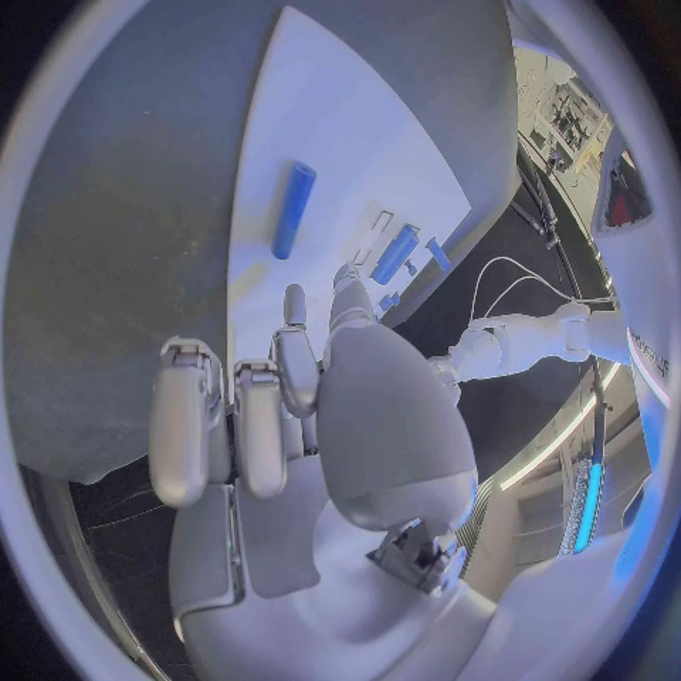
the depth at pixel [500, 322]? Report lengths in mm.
328

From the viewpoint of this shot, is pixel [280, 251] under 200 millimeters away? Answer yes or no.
Yes.

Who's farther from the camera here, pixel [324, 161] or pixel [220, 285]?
pixel [220, 285]

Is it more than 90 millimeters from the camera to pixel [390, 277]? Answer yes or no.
Yes.

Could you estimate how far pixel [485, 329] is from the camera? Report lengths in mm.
347

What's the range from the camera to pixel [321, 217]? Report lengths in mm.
131

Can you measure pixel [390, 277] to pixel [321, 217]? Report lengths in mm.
111

